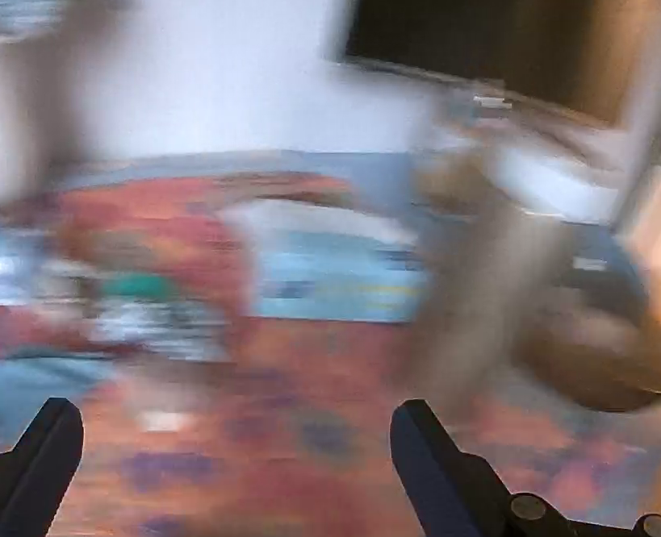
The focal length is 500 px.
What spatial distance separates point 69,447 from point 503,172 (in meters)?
0.229

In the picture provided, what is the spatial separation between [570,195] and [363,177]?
17.52 inches

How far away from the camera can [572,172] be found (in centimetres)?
22.1

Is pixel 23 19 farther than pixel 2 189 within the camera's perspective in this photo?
No

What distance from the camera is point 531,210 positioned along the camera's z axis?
0.236 metres

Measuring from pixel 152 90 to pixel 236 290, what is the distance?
10.29 inches

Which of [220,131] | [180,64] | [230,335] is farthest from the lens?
[220,131]

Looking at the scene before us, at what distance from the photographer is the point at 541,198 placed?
0.758ft

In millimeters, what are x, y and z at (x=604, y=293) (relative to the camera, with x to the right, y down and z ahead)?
(312, 26, 500)

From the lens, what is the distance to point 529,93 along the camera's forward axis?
73.0cm

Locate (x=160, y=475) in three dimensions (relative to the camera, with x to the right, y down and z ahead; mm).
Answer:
(-85, 108, 230)

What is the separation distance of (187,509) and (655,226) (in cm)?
228.1

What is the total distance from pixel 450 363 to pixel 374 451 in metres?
0.070

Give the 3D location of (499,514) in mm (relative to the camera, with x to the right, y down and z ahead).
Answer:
(31, 42, 76)

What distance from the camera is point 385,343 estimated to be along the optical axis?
0.372m

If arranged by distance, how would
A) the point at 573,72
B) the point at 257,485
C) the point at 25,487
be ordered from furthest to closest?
the point at 573,72 → the point at 257,485 → the point at 25,487

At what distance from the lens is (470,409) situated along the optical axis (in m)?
0.321

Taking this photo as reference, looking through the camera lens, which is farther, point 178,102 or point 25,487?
point 178,102

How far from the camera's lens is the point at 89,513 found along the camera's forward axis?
197 mm

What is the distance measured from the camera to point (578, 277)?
1.687 feet

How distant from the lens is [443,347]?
0.295 metres

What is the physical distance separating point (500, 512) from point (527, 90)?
0.780 meters

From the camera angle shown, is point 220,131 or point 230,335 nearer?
point 230,335
